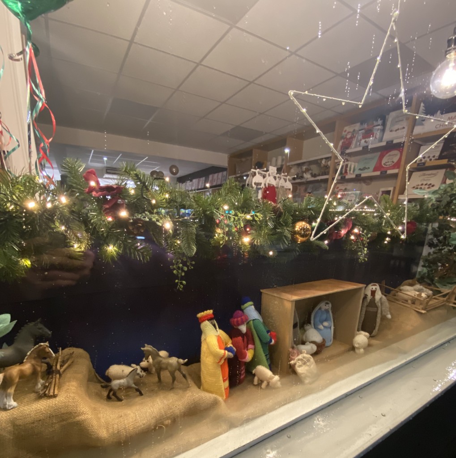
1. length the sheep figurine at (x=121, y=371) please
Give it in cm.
10 centimeters
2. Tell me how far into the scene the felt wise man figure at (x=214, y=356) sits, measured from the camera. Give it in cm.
80 centimeters
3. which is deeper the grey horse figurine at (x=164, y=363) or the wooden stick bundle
The grey horse figurine
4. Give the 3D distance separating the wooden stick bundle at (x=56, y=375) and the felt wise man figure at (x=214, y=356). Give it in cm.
39 centimeters
